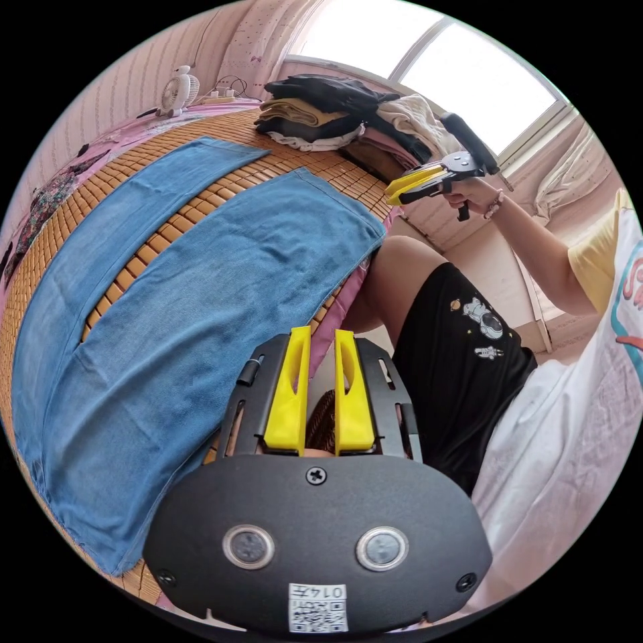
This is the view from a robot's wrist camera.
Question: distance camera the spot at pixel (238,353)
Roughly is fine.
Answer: about 17 centimetres

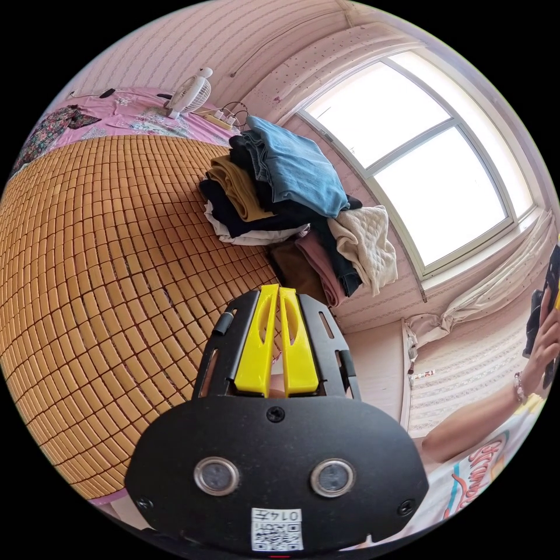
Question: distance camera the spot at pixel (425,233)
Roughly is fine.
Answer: about 100 centimetres

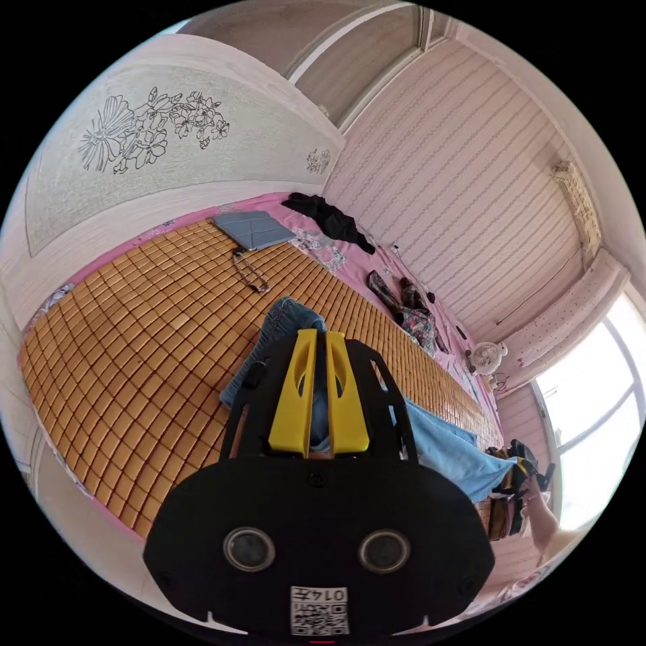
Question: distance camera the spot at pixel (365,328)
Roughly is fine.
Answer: about 57 centimetres

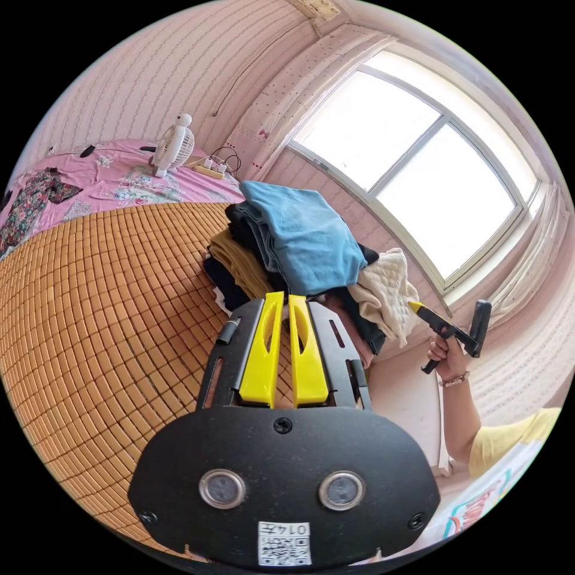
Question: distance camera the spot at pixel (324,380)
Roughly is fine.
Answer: about 7 centimetres

